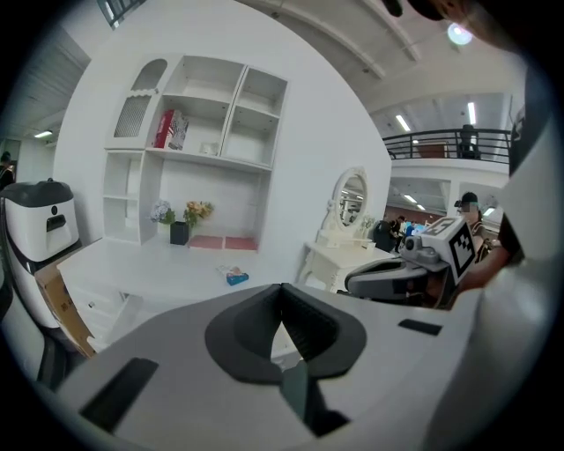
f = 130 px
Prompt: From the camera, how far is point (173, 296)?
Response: 33.4 centimetres

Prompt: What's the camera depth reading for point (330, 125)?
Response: 107.0 centimetres

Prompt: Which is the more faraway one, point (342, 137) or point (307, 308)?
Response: point (342, 137)

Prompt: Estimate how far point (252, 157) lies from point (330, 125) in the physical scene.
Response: 84.0 centimetres

